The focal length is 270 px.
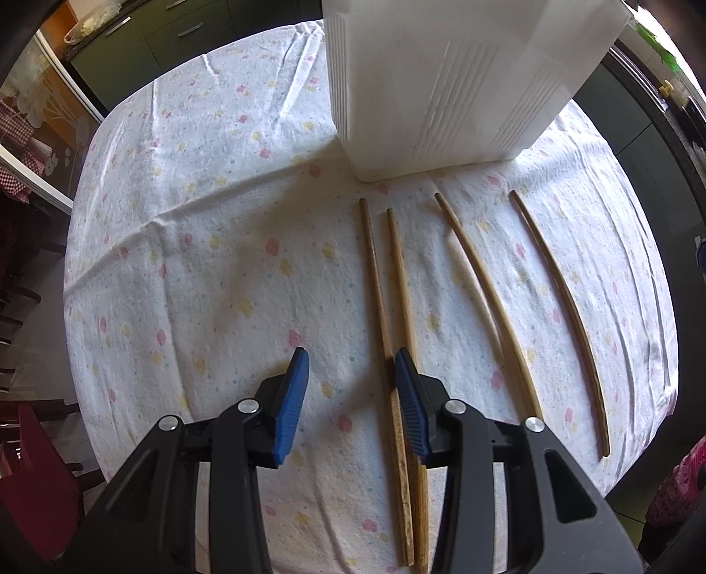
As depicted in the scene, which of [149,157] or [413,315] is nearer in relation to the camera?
[413,315]

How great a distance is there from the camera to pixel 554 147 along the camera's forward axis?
0.163 meters

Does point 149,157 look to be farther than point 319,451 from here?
Yes

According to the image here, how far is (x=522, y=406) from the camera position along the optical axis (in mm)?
126

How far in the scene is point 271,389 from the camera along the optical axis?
8.8 cm

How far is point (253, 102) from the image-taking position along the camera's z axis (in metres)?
0.169

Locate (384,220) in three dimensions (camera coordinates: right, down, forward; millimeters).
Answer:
(19, -38, 146)

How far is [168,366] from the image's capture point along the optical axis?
0.419 ft

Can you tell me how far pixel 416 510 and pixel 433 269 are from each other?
0.454ft

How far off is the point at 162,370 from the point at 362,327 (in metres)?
0.121

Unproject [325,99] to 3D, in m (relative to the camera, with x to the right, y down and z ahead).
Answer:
(-0.019, -0.144, 0.169)

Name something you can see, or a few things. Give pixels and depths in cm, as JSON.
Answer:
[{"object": "cloth", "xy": [212, 230], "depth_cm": 14.5}, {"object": "chopsticks", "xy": [484, 281], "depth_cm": 13.9}]

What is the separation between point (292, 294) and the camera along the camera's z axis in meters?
0.137

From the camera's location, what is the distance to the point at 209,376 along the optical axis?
0.128 meters

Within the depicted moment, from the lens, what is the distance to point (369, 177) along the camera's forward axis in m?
0.145

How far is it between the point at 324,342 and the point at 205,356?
0.067m

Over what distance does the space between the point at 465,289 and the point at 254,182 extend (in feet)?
0.456

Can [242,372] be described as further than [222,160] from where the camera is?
No
